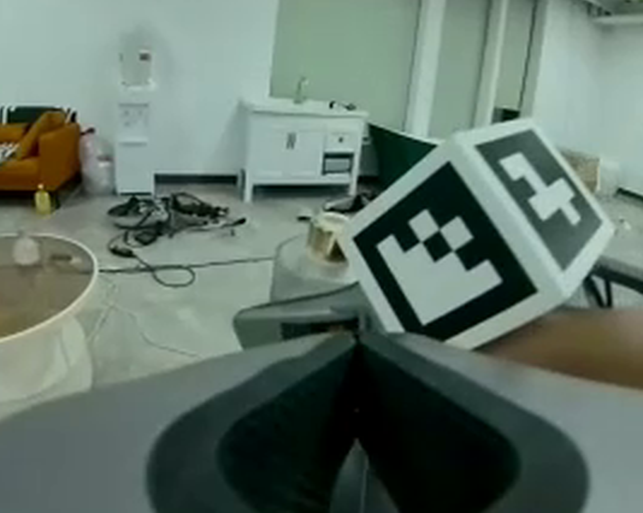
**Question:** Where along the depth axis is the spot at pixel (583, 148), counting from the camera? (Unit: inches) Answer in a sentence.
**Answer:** The camera is separated from the spot at pixel (583, 148) by 160.6 in.

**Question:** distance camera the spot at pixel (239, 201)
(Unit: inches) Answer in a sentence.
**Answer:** Along the camera's viewing axis, the spot at pixel (239, 201) is 103.8 in out.

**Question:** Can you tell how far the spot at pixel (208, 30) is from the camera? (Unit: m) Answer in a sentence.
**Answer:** Along the camera's viewing axis, the spot at pixel (208, 30) is 2.282 m out.

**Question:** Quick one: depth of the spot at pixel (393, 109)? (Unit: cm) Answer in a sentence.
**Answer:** The camera is separated from the spot at pixel (393, 109) by 314.6 cm.

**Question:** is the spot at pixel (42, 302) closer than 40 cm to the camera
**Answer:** no

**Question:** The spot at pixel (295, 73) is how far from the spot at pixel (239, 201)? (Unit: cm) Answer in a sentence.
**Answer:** The straight-line distance between the spot at pixel (239, 201) and the spot at pixel (295, 73) is 113.8 cm.

